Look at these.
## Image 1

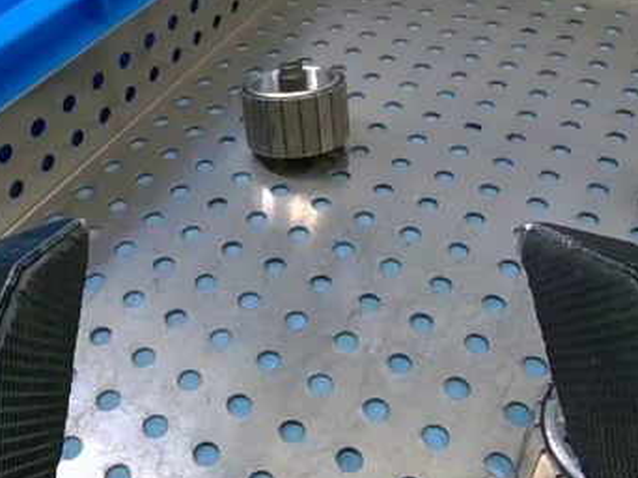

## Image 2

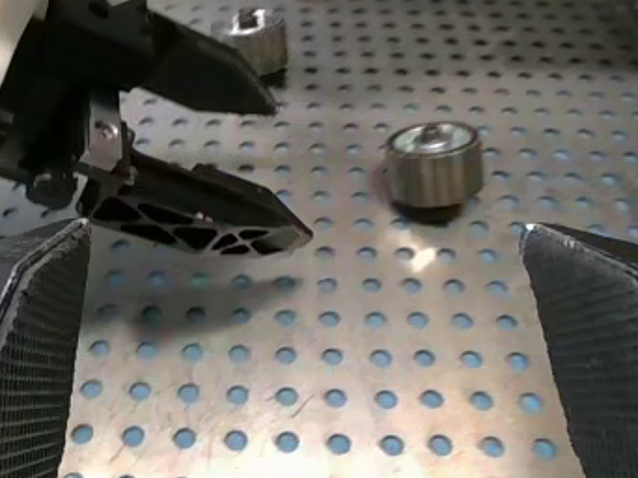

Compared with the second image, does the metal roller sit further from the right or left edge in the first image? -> Right.
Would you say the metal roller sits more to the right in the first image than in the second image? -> No.
